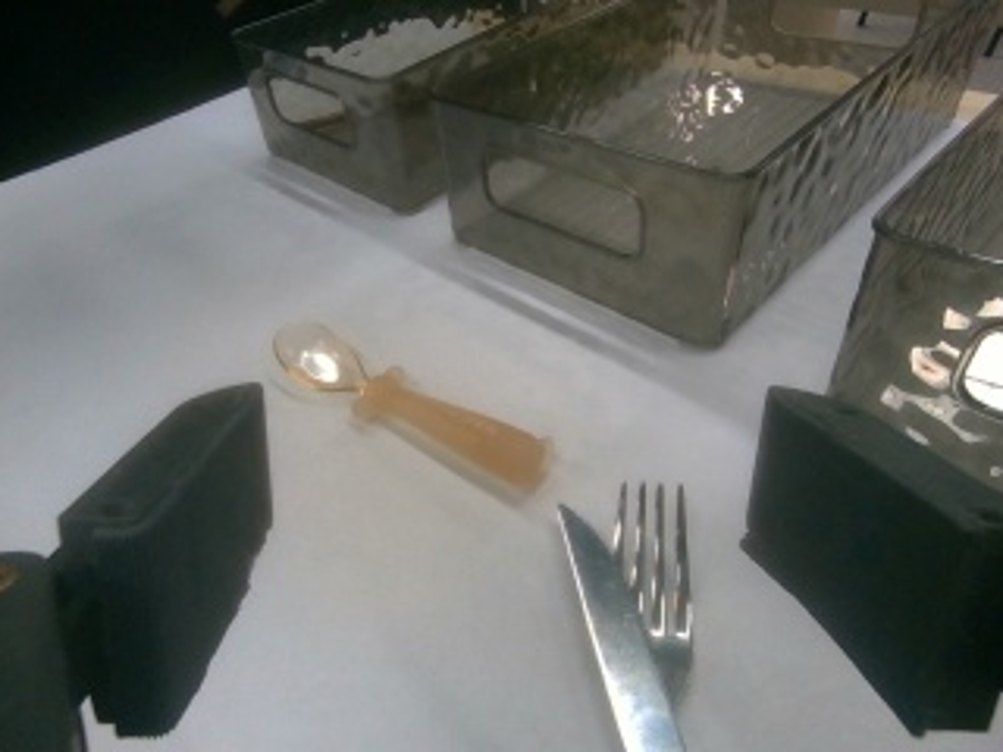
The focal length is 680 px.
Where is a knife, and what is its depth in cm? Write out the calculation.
Pixel: (640, 700)
Endpoints: (591, 638), (641, 621)
Span in the image = √((641 - 591)² + (638 - 621)²) = 53 px
True span ≈ 1.5 cm
Distance from the camera = focal length · true span / span in the image = 680 · 1.5 / 53 = 19.2 cm
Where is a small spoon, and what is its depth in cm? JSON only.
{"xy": [487, 446], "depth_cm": 24.0}
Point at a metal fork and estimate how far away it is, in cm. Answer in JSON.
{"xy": [666, 606], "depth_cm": 19.7}
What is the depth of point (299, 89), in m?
0.385
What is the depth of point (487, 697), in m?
0.186
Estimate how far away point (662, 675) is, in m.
0.182
